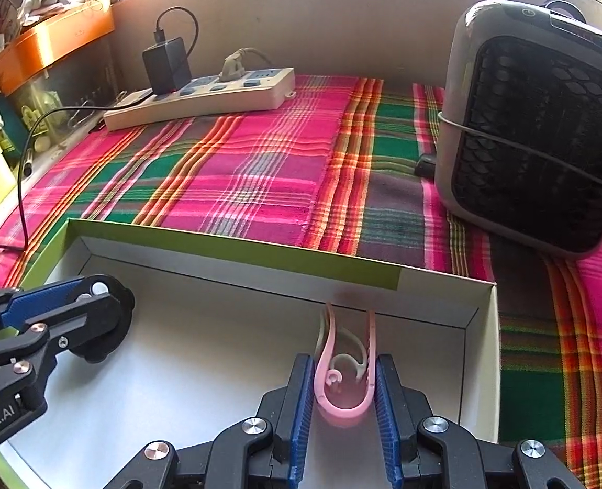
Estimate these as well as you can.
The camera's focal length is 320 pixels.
Please report the distance between the lens and point (590, 445). Roughly is fine.
Answer: 3 in
Quick one: point (212, 90) or point (572, 241), which is farther out from the camera?
Answer: point (212, 90)
Range to point (394, 46)? Roughly is fine.
Answer: 14 in
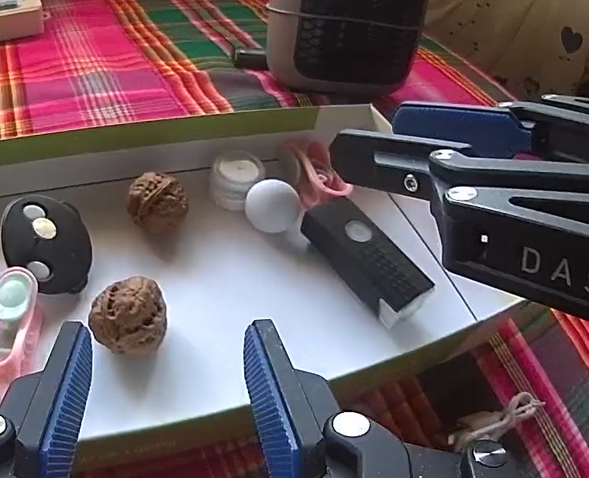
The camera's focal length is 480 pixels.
Please report the distance between the lens and point (292, 383). Roughly is fine.
Answer: 4 in
Quick one: point (380, 381) or point (249, 86), which is farther out from the camera?
Answer: point (249, 86)
Range to point (67, 275)? Roughly is fine.
Answer: 7 in
